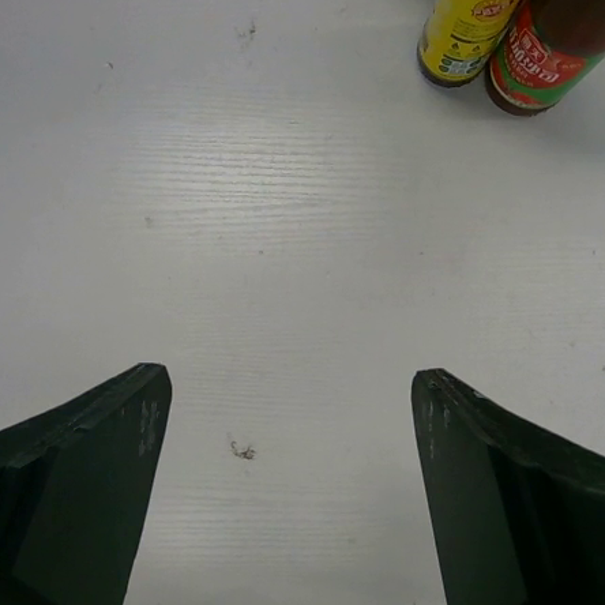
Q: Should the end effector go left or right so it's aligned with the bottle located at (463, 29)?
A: Right
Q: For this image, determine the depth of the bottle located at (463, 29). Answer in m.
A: 0.274 meters
